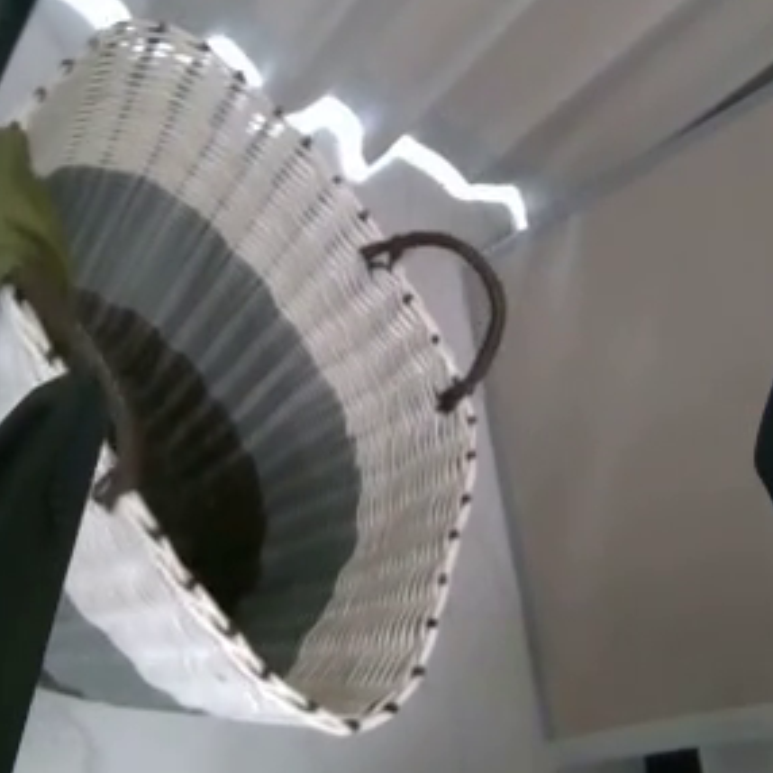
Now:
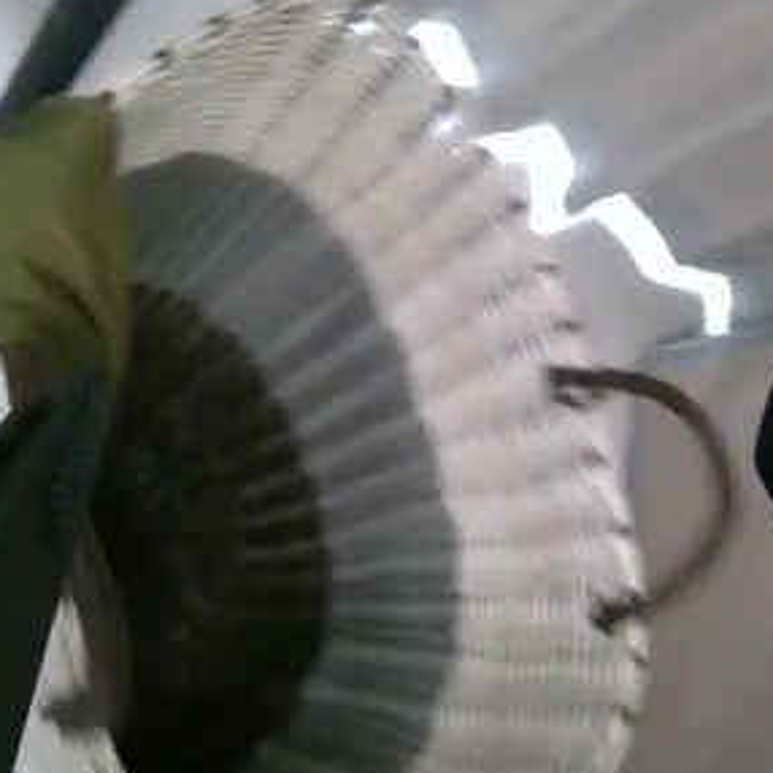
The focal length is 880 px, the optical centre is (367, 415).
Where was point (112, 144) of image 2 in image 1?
[27, 156]
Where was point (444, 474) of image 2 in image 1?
[313, 356]
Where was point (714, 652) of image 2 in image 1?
[583, 477]
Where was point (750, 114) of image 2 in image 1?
[488, 46]
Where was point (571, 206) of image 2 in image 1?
[372, 153]
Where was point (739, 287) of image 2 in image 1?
[527, 192]
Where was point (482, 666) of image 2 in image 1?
[378, 477]
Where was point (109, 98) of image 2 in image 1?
[17, 125]
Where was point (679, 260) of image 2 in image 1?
[471, 180]
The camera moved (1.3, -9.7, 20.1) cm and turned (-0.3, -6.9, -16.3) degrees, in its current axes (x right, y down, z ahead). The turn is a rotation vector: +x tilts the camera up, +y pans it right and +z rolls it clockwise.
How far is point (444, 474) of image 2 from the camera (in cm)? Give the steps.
In image 1: (313, 356)
Lens distortion: small
Without the rotation = (313, 356) rotated by (0.3, 6.9, 16.3) degrees = (437, 354)
Disparity in y = 354 - 474 = -120 px
Pixels from centre = 354 - 415 = -61 px
Depth = (focal length * move down - pixels from centre * move ahead) / disparity = (880 * (-9.7) - (-61) * 20.1) / (-120) = (-8536 - (-1226.1)) / (-120) = -7309.9 / (-120) = 60.9 cm
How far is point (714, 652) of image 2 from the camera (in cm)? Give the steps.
In image 1: (583, 477)
Lens distortion: small
Without the rotation = (583, 477) rotated by (0.3, 6.9, 16.3) degrees = (671, 550)
Disparity in y = 550 - 652 = -102 px
Pixels from centre = 550 - 415 = 135 px
Depth = (focal length * move down - pixels from centre * move ahead) / disparity = (880 * (-9.7) - 135 * 20.1) / (-102) = (-8536 - 2713.5) / (-102) = -11249.5 / (-102) = 110.3 cm
